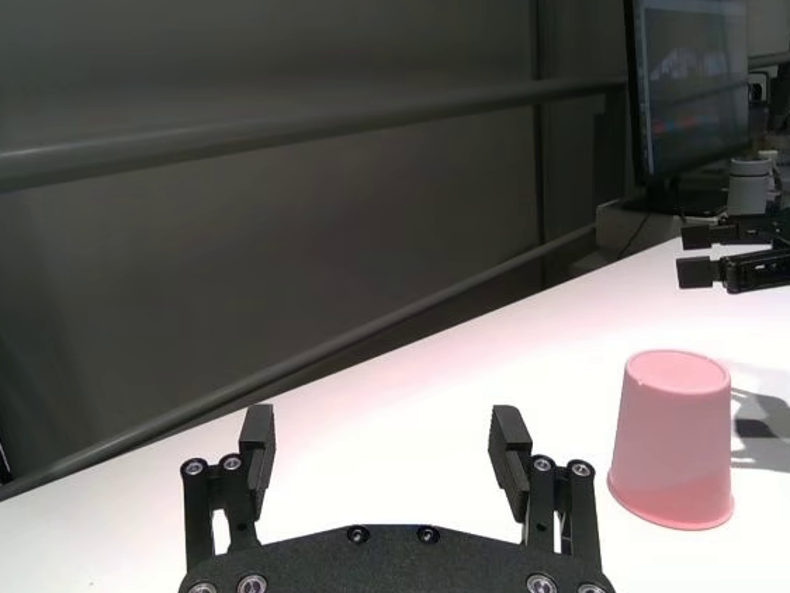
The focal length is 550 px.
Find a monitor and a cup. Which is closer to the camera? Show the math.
Monitor: pixel (688, 61), depth ≈ 113.9 cm
Cup: pixel (669, 475), depth ≈ 30.0 cm
Compare the depths: 30.0 < 113.9
Closer to the camera: cup
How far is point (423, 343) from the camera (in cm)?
57.8
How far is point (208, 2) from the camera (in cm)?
86.9
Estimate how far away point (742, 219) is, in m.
0.38
